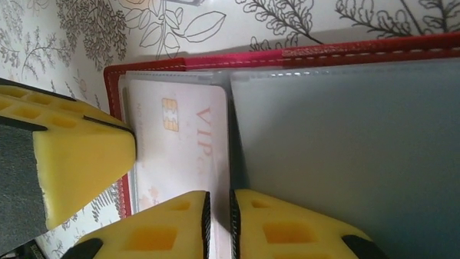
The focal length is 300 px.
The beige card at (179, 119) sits 0.031 m from the gripper's fingertips.
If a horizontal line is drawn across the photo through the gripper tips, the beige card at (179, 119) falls above it.
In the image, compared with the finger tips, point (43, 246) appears lower.
